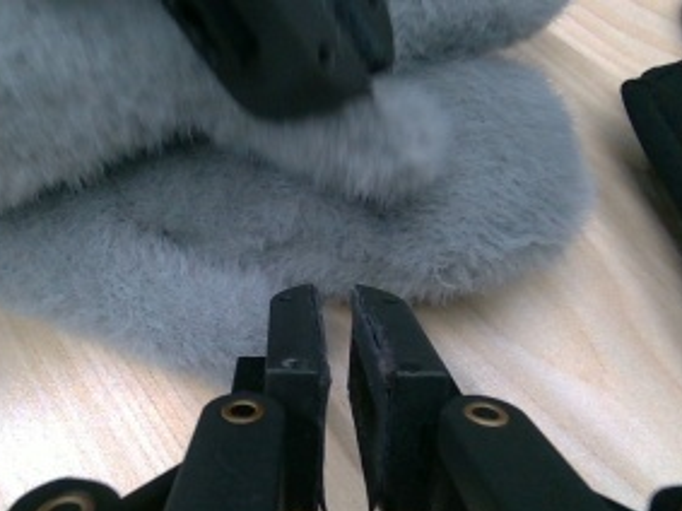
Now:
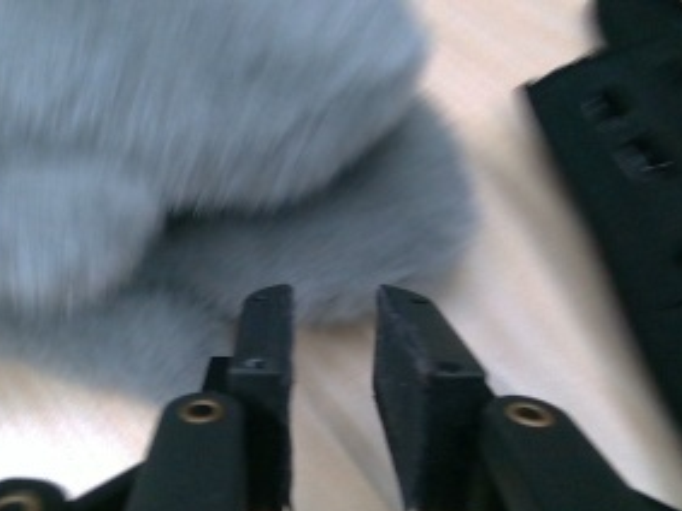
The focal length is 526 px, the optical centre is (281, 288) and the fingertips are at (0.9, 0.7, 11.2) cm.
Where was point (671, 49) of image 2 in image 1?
out of view
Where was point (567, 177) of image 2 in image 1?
[664, 184]
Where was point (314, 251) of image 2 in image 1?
[388, 231]
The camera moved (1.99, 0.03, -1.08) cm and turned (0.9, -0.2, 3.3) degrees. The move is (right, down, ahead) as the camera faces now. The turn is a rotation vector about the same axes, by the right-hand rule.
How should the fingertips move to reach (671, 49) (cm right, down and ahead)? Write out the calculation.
Same point in image 1: out of view, so can't triangulate
Depth by eye ≈ 15.9 cm
Right of the camera = (x - centre x) · depth / focal length = (671 - 281) · 15.9 / 526 = 11.8 cm
Down from the camera = (y - centre y) · depth / focal length = (49 - 288) · 15.9 / 526 = -7.2 cm
Offset = (right, down, depth) - fingertips = (11.8, -7.2, 15.9) - (0.9, 0.7, 11.2) = (10.9, -7.9, 4.7) cm
Between the fingers? no
